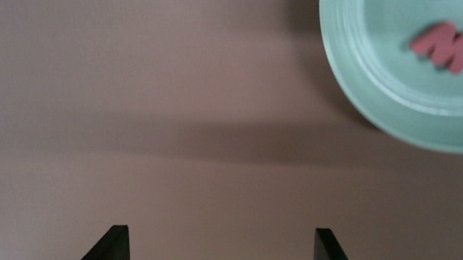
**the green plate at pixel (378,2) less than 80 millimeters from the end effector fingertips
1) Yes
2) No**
2) No

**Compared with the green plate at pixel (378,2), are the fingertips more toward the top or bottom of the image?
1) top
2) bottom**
2) bottom

